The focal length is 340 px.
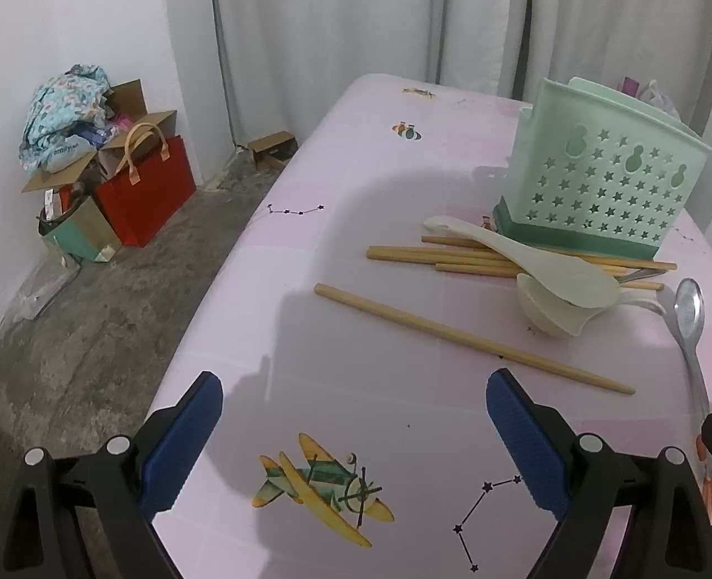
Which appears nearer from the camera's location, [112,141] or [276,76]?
[112,141]

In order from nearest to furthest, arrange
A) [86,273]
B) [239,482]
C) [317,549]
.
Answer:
[317,549]
[239,482]
[86,273]

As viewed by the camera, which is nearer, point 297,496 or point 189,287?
point 297,496

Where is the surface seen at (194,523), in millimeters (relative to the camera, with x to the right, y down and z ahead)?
(-81, 117, 126)

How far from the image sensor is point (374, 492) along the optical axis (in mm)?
145

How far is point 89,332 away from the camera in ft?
2.401

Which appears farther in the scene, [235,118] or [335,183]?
[235,118]

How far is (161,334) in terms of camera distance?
2.431 ft

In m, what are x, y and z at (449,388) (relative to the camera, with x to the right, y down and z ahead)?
(0.053, 0.056, 0.181)

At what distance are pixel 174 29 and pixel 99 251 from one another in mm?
757

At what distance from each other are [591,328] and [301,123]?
117.0 centimetres

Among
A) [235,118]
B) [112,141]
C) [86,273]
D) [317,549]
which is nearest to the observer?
[317,549]

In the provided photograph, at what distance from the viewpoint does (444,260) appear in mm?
241

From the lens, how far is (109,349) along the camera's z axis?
2.306 feet

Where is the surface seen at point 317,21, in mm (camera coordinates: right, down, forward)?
(-118, -828, 811)

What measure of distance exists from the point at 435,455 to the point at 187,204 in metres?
1.202

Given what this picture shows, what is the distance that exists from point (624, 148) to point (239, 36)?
4.174ft

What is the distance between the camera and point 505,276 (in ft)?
0.773

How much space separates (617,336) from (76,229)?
121.0 cm

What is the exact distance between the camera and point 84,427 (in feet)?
1.840

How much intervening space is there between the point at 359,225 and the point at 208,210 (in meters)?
0.966

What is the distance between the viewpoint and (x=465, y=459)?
0.504 ft

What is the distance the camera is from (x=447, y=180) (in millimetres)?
323
